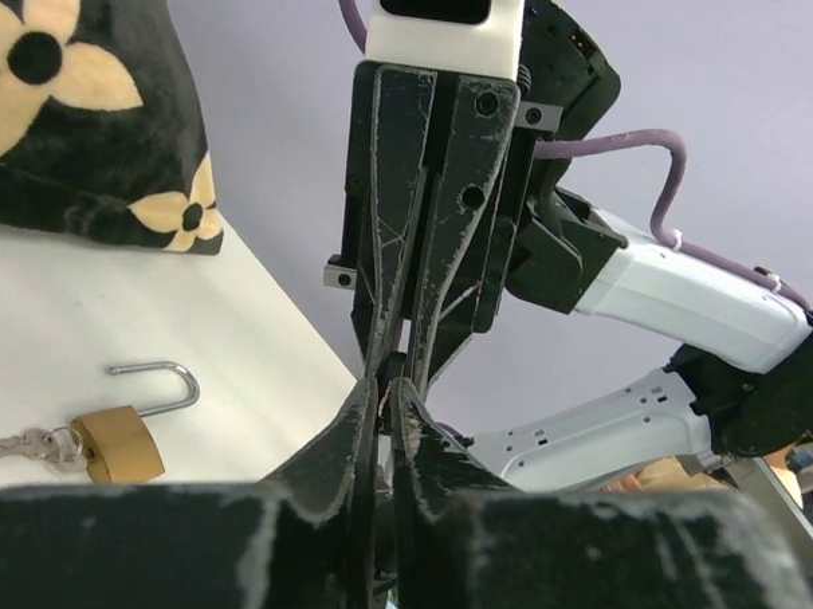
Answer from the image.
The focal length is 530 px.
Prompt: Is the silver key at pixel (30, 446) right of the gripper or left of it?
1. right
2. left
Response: 2. left

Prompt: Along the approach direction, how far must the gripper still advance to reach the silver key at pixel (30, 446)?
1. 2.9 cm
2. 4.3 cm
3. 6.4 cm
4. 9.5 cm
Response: 3. 6.4 cm

